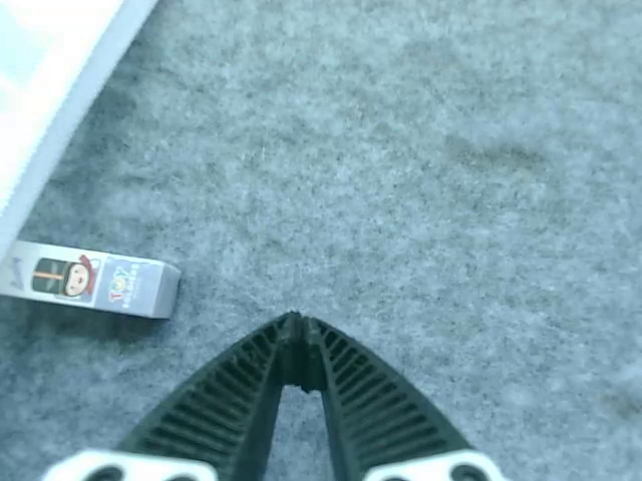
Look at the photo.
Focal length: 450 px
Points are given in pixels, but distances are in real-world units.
est. distance the spot at (117, 205) to the spot at (265, 139): 53mm
depth of the spot at (117, 205): 149mm
range to the spot at (605, 340): 140mm
distance between the spot at (36, 364) and the spot at (164, 368): 39mm
the spot at (446, 182) ↔ the spot at (276, 125) distance: 61mm
depth of the spot at (446, 182): 152mm
the spot at (276, 125) distance to camera: 156mm
the spot at (265, 139) z distance from camera: 155mm
